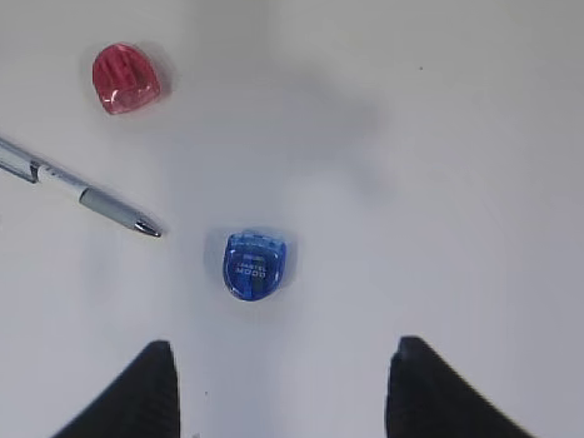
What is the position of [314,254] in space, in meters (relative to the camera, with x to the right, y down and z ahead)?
(0.014, 0.023, 0.387)

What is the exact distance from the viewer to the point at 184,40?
0.403m

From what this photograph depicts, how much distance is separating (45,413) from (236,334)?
0.134 m

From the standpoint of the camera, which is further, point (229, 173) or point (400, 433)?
point (229, 173)

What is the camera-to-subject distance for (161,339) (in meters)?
0.390

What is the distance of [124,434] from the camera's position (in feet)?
0.273

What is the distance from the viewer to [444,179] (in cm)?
38.4

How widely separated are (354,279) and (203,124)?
0.457 feet

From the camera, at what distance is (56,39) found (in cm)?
41.0

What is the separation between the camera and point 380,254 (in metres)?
0.383

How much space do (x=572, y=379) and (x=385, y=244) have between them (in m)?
0.135

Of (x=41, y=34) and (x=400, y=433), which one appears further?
(x=41, y=34)

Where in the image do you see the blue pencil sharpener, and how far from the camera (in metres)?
(250, 264), 0.370 metres

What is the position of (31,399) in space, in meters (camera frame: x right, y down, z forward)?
(-0.167, 0.116, 0.394)

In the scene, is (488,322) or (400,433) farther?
(488,322)

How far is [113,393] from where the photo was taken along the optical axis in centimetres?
9.4

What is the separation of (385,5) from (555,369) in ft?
0.812

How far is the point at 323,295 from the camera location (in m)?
0.384
